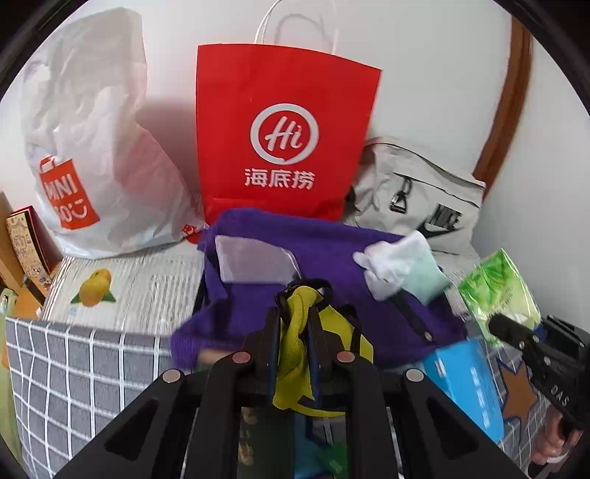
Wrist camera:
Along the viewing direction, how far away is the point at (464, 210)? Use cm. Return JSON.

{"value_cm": 35.9}

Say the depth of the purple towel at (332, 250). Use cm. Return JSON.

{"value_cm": 34.2}

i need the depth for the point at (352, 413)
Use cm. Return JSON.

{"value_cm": 5.0}

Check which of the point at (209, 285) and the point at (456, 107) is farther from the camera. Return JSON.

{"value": "point at (456, 107)"}

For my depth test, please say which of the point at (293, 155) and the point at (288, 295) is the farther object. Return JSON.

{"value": "point at (293, 155)"}

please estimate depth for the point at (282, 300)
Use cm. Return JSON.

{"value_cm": 11.9}

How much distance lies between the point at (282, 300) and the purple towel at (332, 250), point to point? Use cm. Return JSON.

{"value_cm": 23.5}

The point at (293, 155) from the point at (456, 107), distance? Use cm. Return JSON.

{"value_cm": 46.0}

